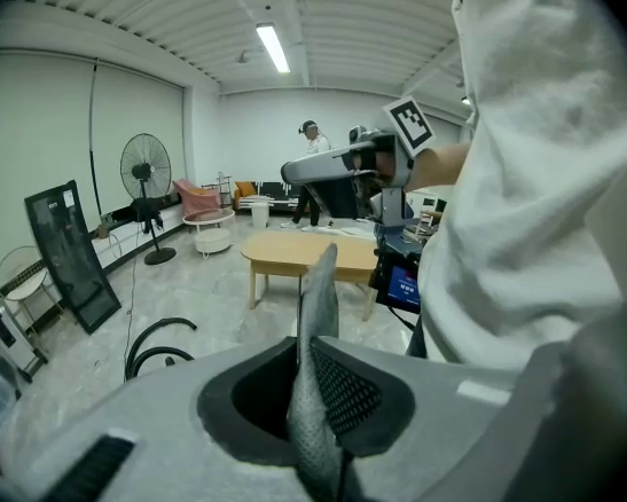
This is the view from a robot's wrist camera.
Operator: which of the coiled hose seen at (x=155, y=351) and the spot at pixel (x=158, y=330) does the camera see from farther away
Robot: The spot at pixel (x=158, y=330).
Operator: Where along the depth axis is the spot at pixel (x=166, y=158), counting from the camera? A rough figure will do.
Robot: 1.5m.
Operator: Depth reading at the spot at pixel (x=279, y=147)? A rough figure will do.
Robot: 3.4m.
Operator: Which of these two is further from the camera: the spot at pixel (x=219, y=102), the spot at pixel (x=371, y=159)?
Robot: The spot at pixel (x=219, y=102).
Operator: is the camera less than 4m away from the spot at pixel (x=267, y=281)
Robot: Yes.
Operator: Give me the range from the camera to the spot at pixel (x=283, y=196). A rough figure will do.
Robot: 3.6m.
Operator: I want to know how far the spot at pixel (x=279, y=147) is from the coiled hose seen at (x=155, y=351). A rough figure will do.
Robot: 3.9m.
